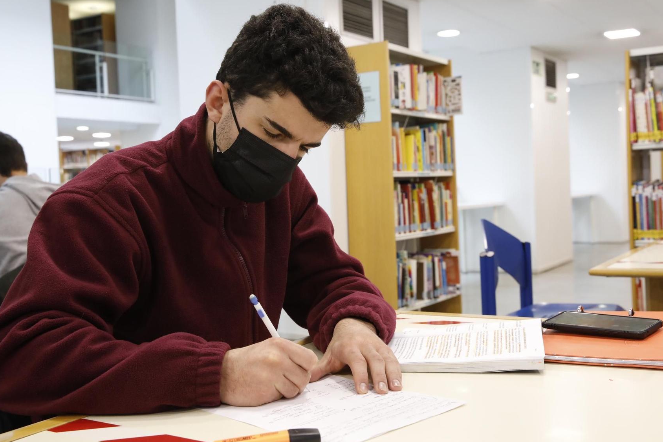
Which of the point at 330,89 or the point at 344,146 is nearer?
the point at 330,89

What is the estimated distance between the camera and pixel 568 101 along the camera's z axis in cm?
1089

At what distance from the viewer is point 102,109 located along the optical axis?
823 cm

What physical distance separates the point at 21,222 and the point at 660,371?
2800 millimetres

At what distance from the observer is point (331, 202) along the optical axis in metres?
4.73

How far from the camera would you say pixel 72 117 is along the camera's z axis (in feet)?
25.6

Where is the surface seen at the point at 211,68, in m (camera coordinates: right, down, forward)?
(-0.96, -1.22, 5.32)

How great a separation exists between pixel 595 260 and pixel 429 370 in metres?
8.49

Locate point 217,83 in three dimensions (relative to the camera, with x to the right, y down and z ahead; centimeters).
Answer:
(-21, -25, 121)

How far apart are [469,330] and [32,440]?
0.83 metres

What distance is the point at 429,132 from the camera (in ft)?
15.9

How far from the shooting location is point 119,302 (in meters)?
1.08

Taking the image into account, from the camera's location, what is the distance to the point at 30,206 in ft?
10.3

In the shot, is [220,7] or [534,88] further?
[534,88]

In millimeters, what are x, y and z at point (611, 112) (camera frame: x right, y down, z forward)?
(4767, -1850, 11245)

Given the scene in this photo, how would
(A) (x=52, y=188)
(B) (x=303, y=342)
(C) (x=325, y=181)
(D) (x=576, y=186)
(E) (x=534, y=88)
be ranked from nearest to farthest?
(B) (x=303, y=342)
(A) (x=52, y=188)
(C) (x=325, y=181)
(E) (x=534, y=88)
(D) (x=576, y=186)

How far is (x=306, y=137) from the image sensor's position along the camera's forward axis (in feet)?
3.93

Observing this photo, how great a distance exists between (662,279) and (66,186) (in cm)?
265

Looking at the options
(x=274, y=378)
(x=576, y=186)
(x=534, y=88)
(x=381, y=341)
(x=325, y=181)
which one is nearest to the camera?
(x=274, y=378)

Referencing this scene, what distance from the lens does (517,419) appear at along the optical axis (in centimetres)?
88

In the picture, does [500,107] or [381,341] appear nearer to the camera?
[381,341]

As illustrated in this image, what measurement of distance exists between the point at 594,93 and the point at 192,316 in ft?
37.7

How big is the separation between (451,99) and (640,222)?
165cm
